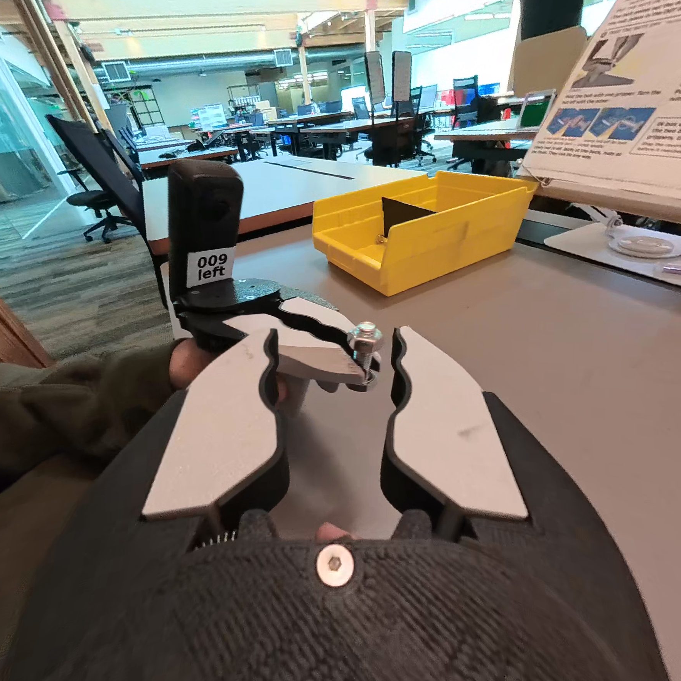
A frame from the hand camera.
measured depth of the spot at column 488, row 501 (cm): 6.3
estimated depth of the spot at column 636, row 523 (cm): 19.4
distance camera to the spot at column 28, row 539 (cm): 18.2
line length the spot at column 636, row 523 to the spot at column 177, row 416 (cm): 27.0
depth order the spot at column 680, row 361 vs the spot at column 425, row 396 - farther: spot at column 680, row 361
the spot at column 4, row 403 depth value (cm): 23.3
